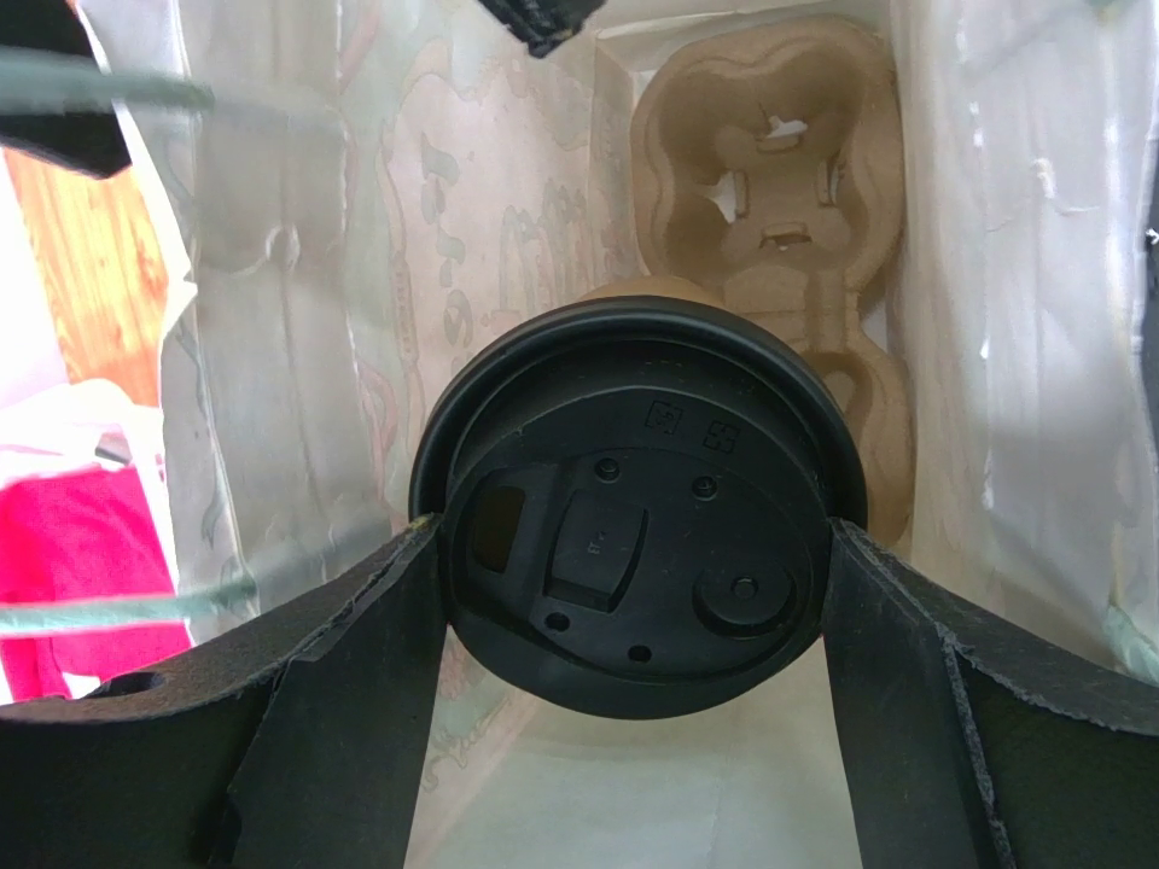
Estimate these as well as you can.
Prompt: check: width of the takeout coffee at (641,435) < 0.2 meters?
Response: yep

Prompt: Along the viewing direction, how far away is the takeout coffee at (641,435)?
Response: 13.2 centimeters from the camera.

